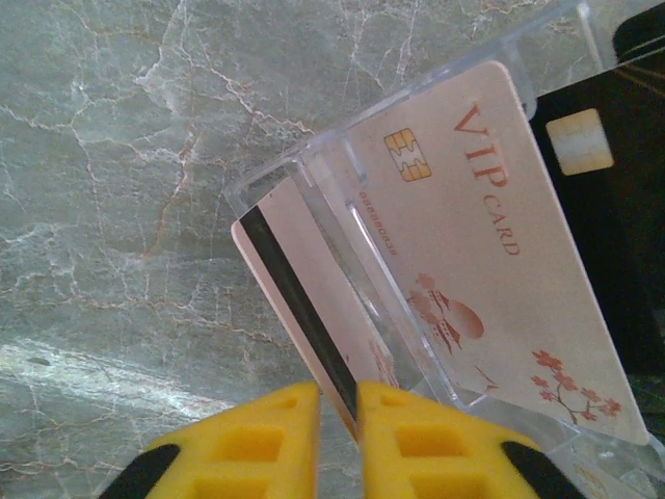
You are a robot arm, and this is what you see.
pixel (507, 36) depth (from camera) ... 0.136 m
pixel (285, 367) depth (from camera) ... 0.144 m
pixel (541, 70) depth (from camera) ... 0.141 m
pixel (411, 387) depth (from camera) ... 0.151 m
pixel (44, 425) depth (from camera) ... 0.132 m
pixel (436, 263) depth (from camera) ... 0.100 m
